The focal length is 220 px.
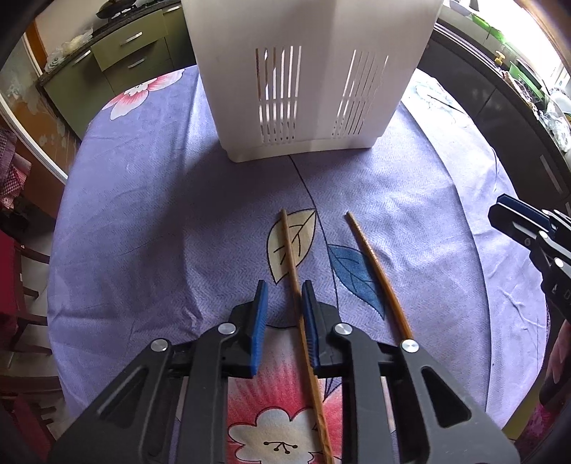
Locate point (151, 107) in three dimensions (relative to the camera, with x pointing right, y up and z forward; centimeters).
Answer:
(-16.7, 15.8, 20.6)

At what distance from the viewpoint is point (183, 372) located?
0.063 meters

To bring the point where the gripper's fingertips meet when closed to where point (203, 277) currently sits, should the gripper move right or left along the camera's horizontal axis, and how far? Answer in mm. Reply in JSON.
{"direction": "left", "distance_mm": 53}

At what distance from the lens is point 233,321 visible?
9.3cm

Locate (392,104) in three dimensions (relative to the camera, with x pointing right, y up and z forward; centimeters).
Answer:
(8.1, 9.6, 12.8)

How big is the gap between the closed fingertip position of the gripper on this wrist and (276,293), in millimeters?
7

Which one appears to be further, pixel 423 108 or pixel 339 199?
pixel 423 108

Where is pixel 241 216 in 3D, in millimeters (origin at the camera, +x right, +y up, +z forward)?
(-30, 13, 153)

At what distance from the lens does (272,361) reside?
119 millimetres

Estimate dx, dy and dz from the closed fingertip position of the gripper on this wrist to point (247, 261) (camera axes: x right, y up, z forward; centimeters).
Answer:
(-2.3, 1.7, 1.1)

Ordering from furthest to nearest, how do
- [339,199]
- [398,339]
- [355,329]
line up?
1. [339,199]
2. [398,339]
3. [355,329]

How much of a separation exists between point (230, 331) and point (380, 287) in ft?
0.343

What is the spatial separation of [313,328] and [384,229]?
104mm

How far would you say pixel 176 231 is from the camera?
148 mm

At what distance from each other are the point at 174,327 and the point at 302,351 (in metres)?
0.085

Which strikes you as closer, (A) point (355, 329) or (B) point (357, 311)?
(A) point (355, 329)

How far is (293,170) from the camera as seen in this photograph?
6.63 inches

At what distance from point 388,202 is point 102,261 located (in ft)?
0.794

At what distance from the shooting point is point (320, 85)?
10.9 centimetres

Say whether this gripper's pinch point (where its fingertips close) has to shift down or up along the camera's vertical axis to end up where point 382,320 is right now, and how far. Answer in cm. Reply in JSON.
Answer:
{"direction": "down", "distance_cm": 2.3}

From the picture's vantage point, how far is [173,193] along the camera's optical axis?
159 mm

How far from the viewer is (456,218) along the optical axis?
0.517ft

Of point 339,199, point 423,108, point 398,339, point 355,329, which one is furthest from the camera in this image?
point 423,108

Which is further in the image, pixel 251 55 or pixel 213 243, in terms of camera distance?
pixel 213 243

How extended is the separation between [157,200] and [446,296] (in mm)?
247

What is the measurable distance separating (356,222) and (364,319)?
0.068 m

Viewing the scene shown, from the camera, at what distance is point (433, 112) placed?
0.217 meters
